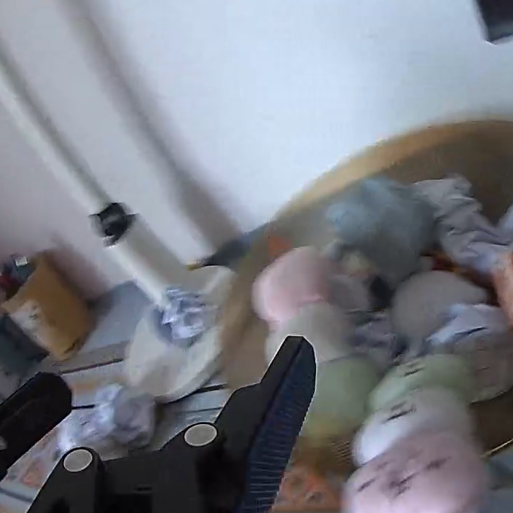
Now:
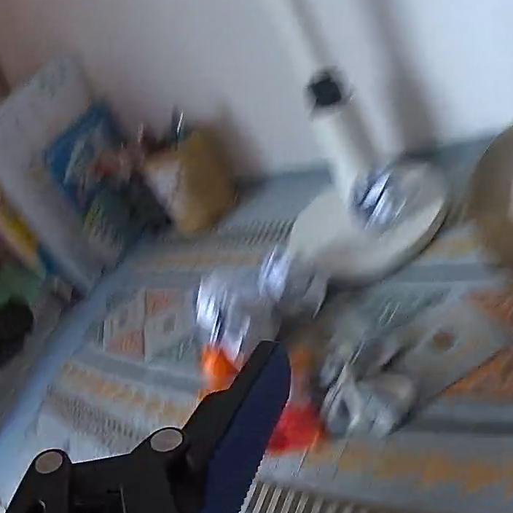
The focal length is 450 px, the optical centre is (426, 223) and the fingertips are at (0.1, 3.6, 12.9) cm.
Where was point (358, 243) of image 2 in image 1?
[173, 360]
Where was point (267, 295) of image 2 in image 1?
[104, 430]
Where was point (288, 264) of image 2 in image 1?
[114, 397]
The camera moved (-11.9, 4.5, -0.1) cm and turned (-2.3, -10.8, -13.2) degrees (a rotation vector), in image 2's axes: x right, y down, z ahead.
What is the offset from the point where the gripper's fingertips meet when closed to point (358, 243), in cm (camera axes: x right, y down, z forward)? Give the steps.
Match in image 1: (173, 360)
Lens distortion: too large to triangulate
Depth by eye ≈ 38.8 cm
Right of the camera = (x - centre x) * depth / focal length = (358 - 426) * 38.8 / 450 = -5.9 cm
Down from the camera = (y - centre y) * depth / focal length = (243 - 223) * 38.8 / 450 = 1.7 cm
From the fingertips = (right, down, depth) - fingertips = (-5.9, 1.7, 38.8) - (0.1, 3.6, 12.9) = (-6.0, -1.9, 25.9) cm
Between the fingers? no
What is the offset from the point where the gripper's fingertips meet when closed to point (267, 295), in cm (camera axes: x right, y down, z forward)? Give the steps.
Match in image 1: (104, 430)
Lens distortion: too large to triangulate
Depth by eye ≈ 32.6 cm
Right of the camera ≈ -12.2 cm
Down from the camera ≈ 5.5 cm
From the fingertips = (right, down, depth) - fingertips = (-12.2, 5.5, 32.6) - (0.1, 3.6, 12.9) = (-12.3, 1.9, 19.7) cm
Between the fingers? no
